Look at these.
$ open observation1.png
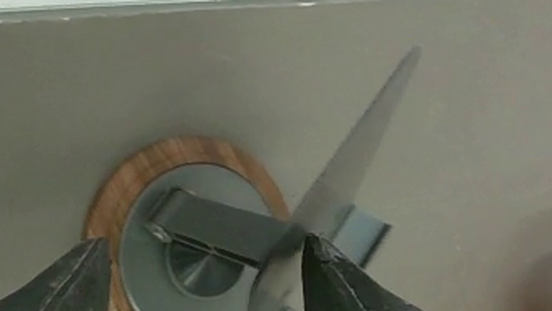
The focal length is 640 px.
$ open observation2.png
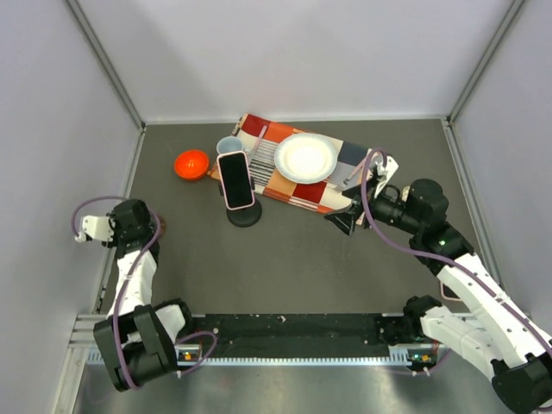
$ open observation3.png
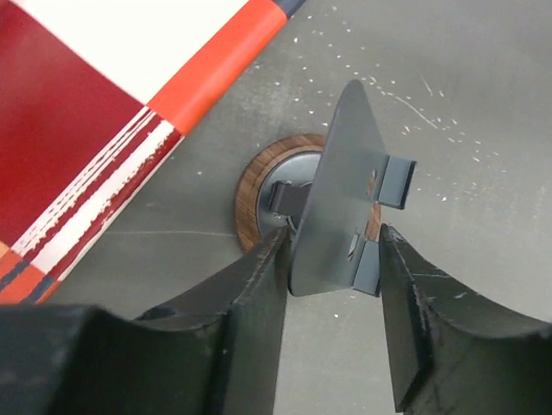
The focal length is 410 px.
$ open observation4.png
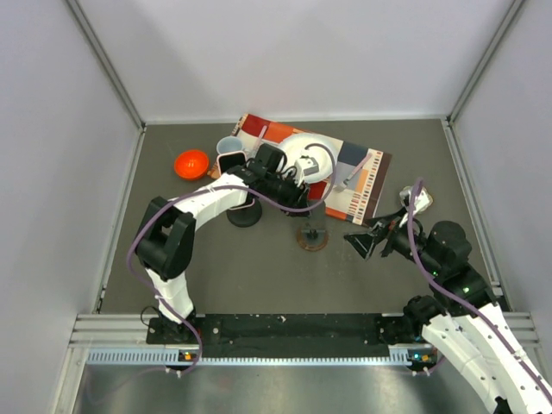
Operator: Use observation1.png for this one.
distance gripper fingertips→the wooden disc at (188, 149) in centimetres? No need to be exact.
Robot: 11cm
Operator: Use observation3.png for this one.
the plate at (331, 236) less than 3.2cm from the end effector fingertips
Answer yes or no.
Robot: yes
